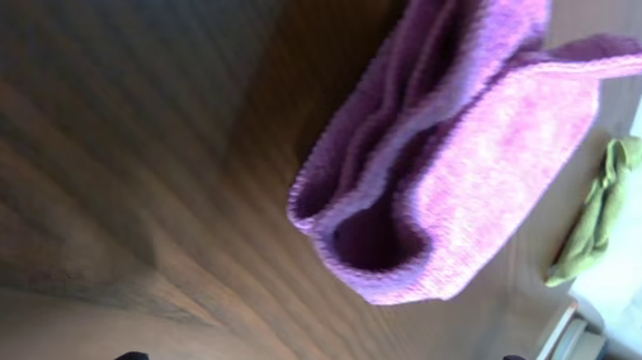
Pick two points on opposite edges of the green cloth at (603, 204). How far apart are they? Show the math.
True span ≈ 21.0 cm
Edge pixels: (568, 280), (635, 137)
Apparent span = √((635 − 568)² + (280 − 137)²) = 158 px
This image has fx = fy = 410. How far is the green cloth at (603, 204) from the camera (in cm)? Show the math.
Distance = focal length × true span ÷ apparent span = 410 × 21.0 ÷ 158 = 54.5 cm
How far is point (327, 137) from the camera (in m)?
0.141
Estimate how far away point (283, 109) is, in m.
0.127
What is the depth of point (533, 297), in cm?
62.0
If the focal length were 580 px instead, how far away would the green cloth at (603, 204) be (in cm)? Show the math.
Distance = focal length × true span ÷ apparent span = 580 × 21.0 ÷ 158 = 77.1 cm
